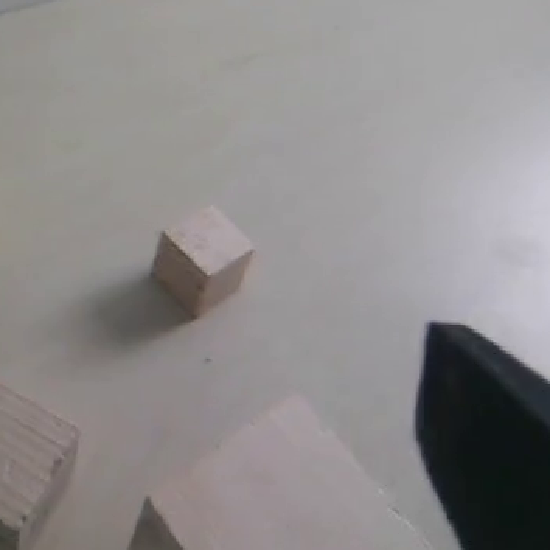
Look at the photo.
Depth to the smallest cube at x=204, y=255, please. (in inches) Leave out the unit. 16.5
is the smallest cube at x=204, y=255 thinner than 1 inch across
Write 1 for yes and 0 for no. 0
